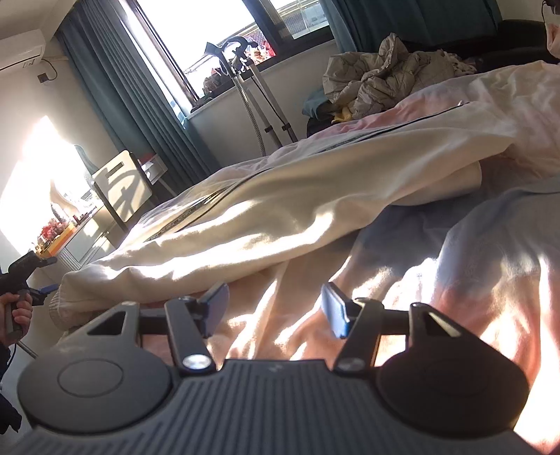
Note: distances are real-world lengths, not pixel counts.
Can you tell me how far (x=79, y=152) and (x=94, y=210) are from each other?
610mm

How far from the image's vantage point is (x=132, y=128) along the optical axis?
175.1 cm

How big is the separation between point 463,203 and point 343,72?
112.1cm

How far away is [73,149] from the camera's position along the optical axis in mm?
1426

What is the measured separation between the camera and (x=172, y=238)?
45.4 cm

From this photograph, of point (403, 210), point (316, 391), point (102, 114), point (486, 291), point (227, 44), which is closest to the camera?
point (316, 391)

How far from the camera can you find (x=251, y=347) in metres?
0.24

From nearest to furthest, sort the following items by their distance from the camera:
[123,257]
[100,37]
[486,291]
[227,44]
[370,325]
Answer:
[370,325], [486,291], [123,257], [227,44], [100,37]

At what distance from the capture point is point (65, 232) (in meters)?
1.08

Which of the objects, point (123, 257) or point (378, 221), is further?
point (123, 257)

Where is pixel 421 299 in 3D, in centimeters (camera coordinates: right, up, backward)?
(13.3, -6.6, -20.2)

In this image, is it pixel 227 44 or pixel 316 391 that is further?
pixel 227 44

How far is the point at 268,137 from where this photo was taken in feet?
5.62

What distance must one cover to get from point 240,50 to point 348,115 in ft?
2.05

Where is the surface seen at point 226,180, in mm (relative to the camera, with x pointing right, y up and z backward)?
(-114, 109, -610)

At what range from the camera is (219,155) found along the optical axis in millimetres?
1883

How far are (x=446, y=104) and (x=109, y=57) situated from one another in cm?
214.2

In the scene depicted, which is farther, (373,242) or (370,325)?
(373,242)

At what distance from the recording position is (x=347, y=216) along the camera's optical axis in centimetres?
29.1

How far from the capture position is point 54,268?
998mm

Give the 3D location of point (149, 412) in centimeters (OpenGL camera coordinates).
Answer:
(-2.5, -3.7, -3.8)

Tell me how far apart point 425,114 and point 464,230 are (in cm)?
33.9

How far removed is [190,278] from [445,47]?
172.9cm
